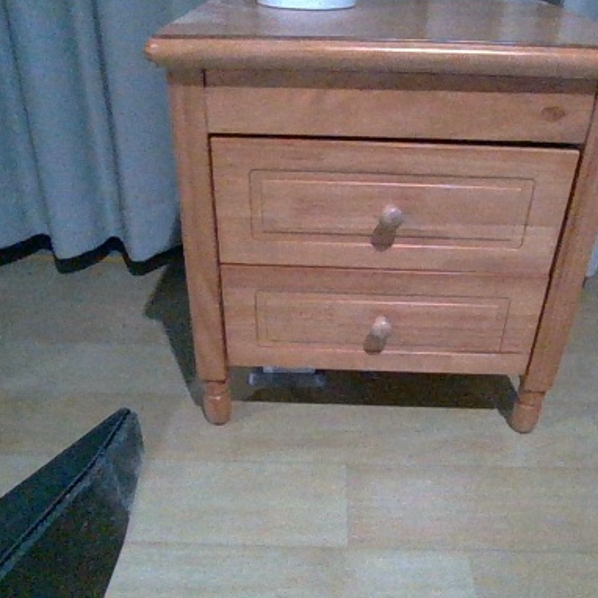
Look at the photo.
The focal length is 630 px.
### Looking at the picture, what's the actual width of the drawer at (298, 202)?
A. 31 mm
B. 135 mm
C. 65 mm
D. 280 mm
B. 135 mm

